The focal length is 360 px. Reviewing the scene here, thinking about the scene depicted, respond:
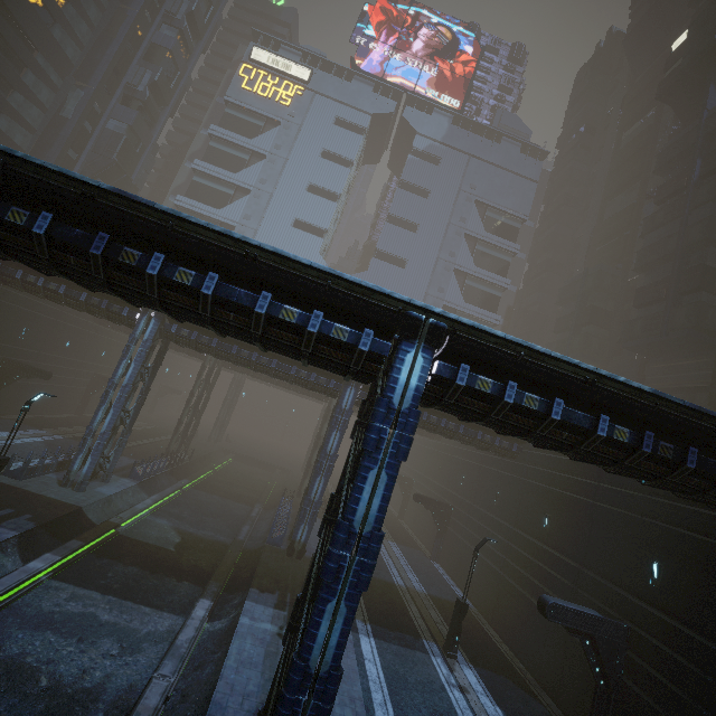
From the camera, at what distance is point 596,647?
45.4ft

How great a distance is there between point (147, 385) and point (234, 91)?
5053cm

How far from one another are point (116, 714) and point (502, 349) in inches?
591

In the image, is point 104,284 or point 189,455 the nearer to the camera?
point 104,284

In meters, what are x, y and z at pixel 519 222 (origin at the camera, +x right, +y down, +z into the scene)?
(25.63, -21.55, 56.75)

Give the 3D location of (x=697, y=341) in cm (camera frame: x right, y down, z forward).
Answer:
(2790, -133, 2942)

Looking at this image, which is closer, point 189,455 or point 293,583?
point 293,583

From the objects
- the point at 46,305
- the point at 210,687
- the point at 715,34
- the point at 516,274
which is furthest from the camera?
the point at 516,274

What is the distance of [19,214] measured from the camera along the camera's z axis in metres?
8.38

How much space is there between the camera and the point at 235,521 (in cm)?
2770

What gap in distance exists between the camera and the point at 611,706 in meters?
13.6

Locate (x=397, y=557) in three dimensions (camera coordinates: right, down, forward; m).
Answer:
(3.20, 16.10, 28.86)

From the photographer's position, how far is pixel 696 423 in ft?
31.8

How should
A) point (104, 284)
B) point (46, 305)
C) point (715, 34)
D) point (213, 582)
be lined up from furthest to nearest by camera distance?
point (715, 34)
point (46, 305)
point (213, 582)
point (104, 284)

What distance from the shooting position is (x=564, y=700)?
15922 mm

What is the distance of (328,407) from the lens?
38.2 m

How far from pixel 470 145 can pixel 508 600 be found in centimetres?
6050

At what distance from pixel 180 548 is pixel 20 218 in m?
19.2

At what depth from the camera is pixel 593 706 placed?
1373 cm

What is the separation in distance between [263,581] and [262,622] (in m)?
3.42

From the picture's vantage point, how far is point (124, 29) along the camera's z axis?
144ft

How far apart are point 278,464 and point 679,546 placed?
45.2 metres

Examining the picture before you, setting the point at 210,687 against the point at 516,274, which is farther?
the point at 516,274
